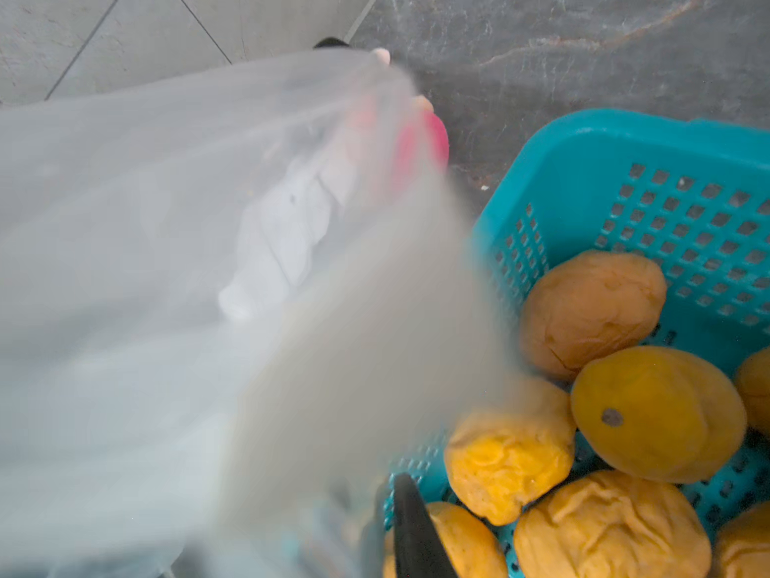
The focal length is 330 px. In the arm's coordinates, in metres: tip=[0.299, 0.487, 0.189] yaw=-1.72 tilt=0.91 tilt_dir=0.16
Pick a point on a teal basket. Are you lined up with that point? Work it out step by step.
Teal basket: at (688, 140)
Where the gripper would land, going straight down: (452, 465)
Offset right in the image: about 0.129 m
Offset up in the image: about 0.132 m
Image right, in the arm's axes = (cos(yaw), sin(yaw)) = (cos(-1.72), sin(-1.72)) = (-0.149, -0.989)
Image up, in the arm's axes = (-sin(yaw), cos(yaw)) = (0.989, -0.149)
Move = offset right * image right + offset up * image up = 0.129 * (-0.149, -0.989) + 0.132 * (0.989, -0.149) = (0.111, -0.147) m
New position = tip + move = (0.299, 0.487) + (0.111, -0.147) = (0.410, 0.340) m
Distance to move = sqrt(0.111^2 + (-0.147)^2) = 0.184 m
Lined up (within 0.02 m)? 0.184 >= 0.02, so no
